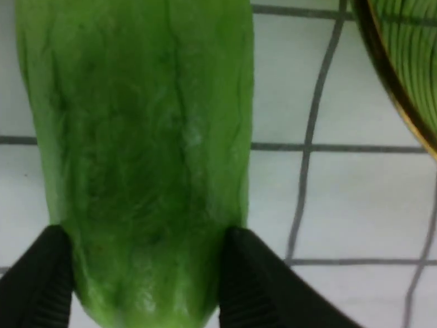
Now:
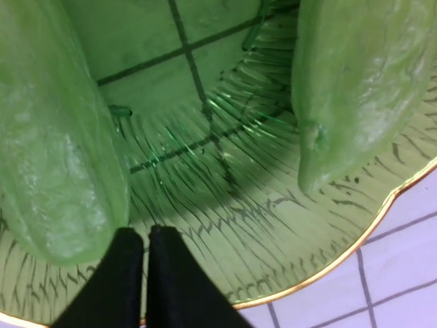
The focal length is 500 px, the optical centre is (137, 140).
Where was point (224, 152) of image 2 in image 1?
out of view
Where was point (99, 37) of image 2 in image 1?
out of view
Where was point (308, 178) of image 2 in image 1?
out of view
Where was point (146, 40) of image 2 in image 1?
out of view
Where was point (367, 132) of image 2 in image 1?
out of view
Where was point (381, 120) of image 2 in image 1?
out of view
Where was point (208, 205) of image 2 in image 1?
out of view
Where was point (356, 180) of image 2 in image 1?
out of view
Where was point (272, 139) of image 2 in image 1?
out of view
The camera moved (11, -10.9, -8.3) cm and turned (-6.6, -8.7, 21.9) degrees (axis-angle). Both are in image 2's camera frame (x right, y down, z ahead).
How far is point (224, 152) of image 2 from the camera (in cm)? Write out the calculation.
Same point in image 1: out of view, so can't triangulate
Depth ~ 21.1 cm
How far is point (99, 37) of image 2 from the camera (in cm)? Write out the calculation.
Same point in image 1: out of view, so can't triangulate
Depth ~ 18.6 cm
